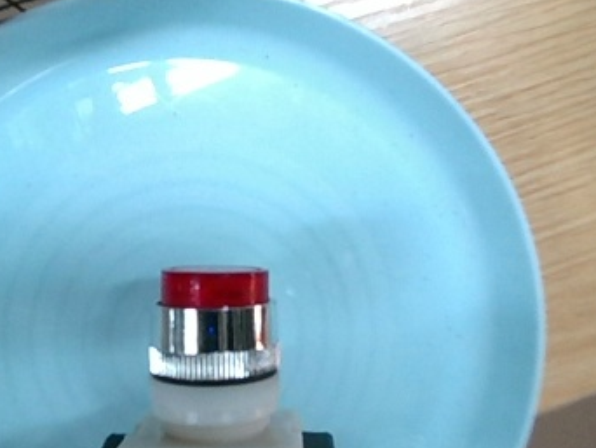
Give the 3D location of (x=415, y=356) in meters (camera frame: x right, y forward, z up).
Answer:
(0.034, 0.197, -0.038)

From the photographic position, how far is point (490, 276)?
190 millimetres

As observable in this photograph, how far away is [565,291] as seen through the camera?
20.5cm

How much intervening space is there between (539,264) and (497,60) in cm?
6.1

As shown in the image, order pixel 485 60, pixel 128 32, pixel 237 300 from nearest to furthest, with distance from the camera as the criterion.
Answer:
pixel 237 300 < pixel 128 32 < pixel 485 60

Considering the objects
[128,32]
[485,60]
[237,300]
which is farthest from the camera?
[485,60]

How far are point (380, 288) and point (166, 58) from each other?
8.6cm

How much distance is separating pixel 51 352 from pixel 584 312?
15.5 cm

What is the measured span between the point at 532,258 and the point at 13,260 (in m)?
0.137

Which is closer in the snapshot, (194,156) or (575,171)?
(194,156)

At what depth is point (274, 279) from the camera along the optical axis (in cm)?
18.7

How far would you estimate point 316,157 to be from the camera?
183 mm

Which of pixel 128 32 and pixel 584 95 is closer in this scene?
pixel 128 32

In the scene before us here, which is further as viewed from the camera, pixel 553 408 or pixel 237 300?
pixel 553 408

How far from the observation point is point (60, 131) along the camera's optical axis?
0.551ft

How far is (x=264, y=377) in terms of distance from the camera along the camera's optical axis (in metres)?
0.144

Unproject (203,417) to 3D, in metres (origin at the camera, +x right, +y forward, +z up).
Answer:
(-0.020, 0.137, -0.040)

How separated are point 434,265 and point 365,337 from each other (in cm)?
2.8

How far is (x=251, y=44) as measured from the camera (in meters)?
0.171

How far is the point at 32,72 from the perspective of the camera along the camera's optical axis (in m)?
0.161

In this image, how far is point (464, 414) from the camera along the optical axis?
0.646 feet

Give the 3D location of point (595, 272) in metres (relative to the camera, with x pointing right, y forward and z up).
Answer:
(0.088, 0.206, -0.015)
